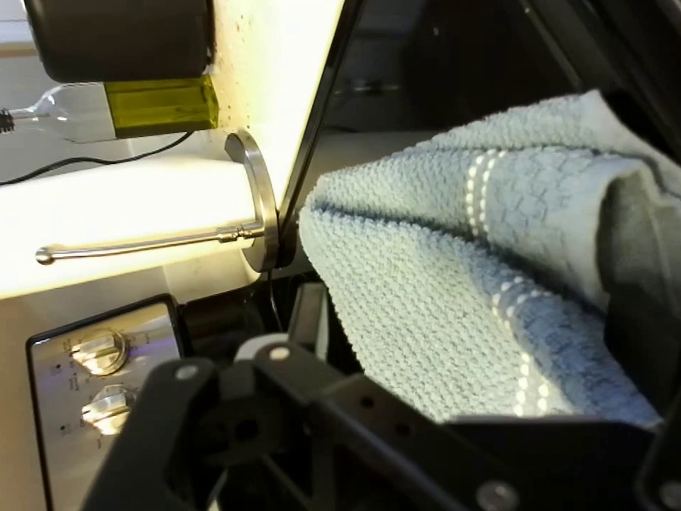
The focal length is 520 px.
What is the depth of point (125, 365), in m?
0.58
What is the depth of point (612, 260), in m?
0.17
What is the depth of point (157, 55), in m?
0.62
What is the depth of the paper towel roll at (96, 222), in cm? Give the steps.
Actual size ~ 11.3 cm
Opposite edges: (86, 170), (108, 276)
Size in pixels = sqrt((108 - 86)**2 + (276 - 170)**2) = 108 px
Distance = focal length * actual size / size in pixels = 520 * 11.3 / 108 = 54.4 cm
